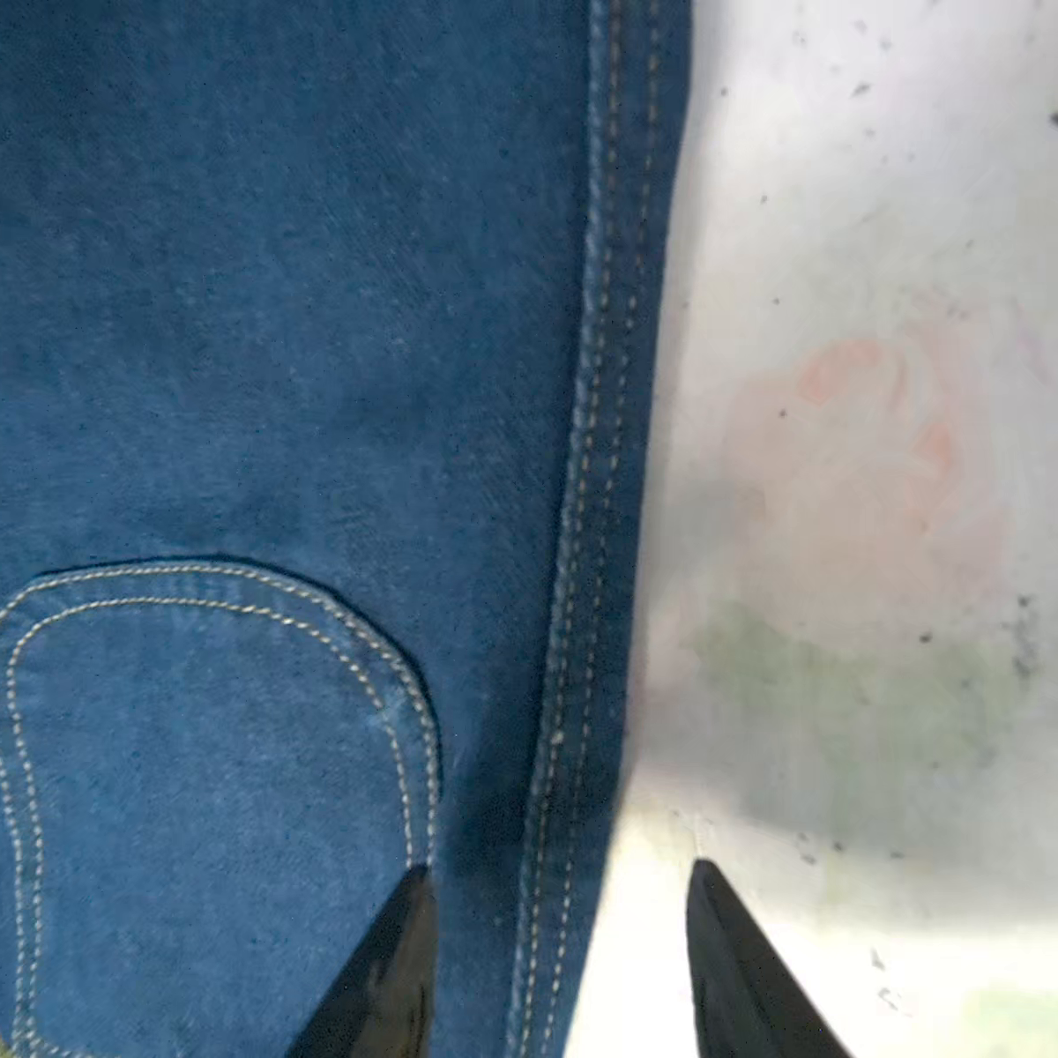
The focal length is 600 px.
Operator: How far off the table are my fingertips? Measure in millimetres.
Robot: 24 millimetres
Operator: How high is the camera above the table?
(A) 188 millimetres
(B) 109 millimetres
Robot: (B) 109 millimetres
